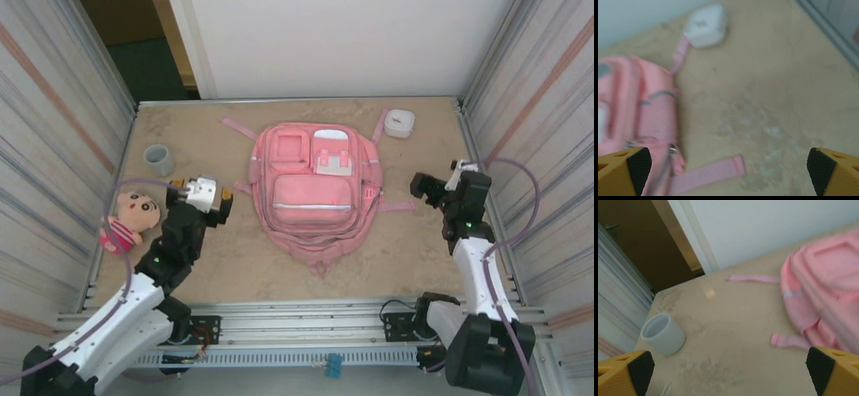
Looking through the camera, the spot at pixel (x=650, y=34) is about 464 mm away.
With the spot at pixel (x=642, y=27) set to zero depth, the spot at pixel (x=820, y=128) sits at -312 mm.
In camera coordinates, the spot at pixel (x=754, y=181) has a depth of 214 mm.
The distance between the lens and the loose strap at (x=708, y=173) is 234 mm.
